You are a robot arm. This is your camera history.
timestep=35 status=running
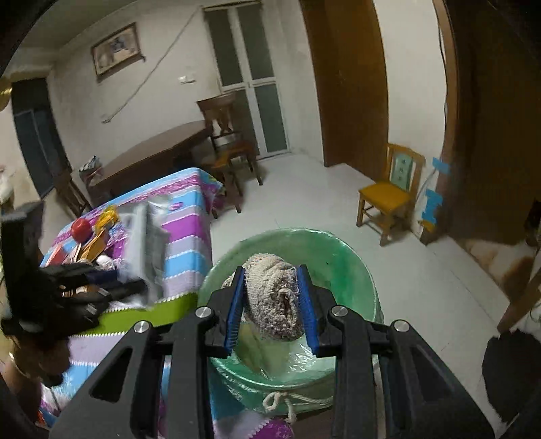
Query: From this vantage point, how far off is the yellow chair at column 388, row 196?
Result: Approximately 101.2 cm
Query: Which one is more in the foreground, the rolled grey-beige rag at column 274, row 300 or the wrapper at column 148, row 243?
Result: The rolled grey-beige rag
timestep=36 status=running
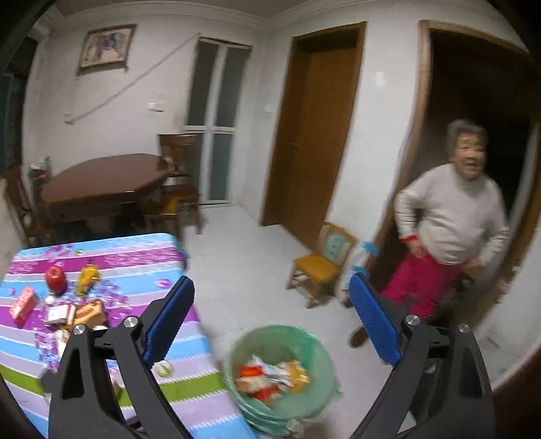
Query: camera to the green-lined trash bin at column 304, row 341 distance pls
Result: Approximately 42.5 cm
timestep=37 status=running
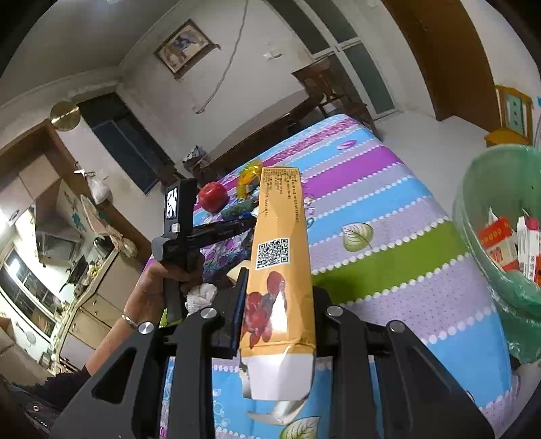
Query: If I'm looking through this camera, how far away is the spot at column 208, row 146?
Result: Approximately 223.1 cm
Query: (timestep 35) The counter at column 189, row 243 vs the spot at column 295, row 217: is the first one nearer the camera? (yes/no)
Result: Yes
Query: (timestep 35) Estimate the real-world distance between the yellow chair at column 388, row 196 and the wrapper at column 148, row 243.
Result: Approximately 113.9 cm
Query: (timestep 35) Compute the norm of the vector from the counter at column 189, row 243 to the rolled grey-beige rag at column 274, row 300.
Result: Approximately 27.2 cm
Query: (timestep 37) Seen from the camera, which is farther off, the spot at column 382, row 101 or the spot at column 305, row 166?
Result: The spot at column 382, row 101
